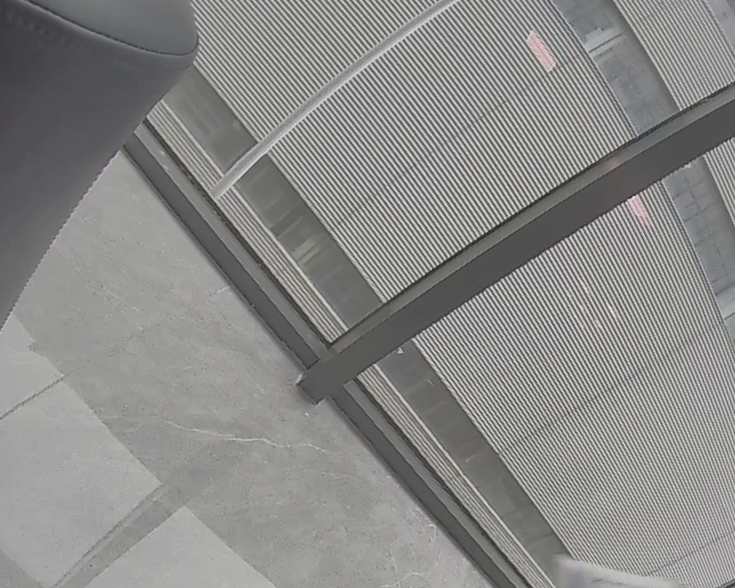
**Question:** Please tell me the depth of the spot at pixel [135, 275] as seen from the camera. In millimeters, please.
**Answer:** Estimated at 807 mm.

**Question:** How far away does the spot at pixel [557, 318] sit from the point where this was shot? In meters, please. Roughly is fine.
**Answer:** About 0.99 m.

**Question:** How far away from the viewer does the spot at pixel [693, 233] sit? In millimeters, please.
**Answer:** Roughly 893 mm.

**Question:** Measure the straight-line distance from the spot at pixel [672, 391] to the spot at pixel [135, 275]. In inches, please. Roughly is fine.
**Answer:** It's about 47 in.

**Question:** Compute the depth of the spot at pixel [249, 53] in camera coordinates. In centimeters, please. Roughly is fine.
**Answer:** Close to 101 cm.

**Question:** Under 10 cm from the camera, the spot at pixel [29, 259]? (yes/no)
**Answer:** No.

